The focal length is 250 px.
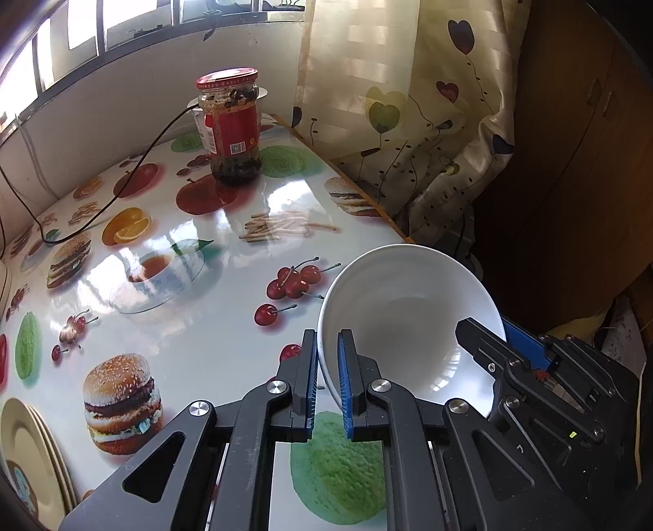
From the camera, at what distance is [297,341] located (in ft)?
0.596

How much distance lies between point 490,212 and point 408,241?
2.132 feet

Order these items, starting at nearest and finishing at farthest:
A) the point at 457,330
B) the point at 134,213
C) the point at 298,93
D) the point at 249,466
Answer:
the point at 249,466, the point at 457,330, the point at 134,213, the point at 298,93

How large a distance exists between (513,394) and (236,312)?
0.192 metres

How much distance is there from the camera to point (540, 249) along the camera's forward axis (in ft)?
1.904

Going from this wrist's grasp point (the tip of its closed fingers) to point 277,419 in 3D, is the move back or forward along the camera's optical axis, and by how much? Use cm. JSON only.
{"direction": "back", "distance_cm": 6.1}

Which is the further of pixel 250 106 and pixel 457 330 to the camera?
pixel 250 106

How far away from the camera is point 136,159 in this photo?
1.044ft

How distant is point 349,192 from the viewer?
0.927ft

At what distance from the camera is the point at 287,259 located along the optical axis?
0.731 ft

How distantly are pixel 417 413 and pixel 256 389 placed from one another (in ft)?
0.174

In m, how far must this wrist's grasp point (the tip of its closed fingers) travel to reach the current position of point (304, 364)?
0.038

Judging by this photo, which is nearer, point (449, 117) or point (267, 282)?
point (267, 282)

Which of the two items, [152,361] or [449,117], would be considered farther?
[449,117]

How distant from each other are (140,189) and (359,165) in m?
0.358

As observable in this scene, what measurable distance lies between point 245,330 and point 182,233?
0.436 feet

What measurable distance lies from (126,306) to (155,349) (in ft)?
0.190

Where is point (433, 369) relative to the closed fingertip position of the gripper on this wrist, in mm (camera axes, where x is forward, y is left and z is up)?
(17, -73, -29)

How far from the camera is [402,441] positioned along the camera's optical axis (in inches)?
2.13

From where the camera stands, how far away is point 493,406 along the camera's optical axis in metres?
0.079

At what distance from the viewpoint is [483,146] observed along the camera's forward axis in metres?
0.333

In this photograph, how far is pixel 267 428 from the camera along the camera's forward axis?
6.2 centimetres

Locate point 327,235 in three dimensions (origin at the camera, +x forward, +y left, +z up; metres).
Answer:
(0.241, -0.003, 0.038)

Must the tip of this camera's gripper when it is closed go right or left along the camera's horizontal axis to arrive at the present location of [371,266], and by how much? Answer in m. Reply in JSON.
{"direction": "right", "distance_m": 0.027}

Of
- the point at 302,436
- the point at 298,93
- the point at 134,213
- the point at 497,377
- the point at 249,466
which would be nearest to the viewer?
the point at 249,466

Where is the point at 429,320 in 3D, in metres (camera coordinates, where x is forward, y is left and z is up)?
(0.157, -0.070, -0.031)

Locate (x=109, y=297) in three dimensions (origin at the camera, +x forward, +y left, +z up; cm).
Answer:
(18.0, 21.4, -2.3)
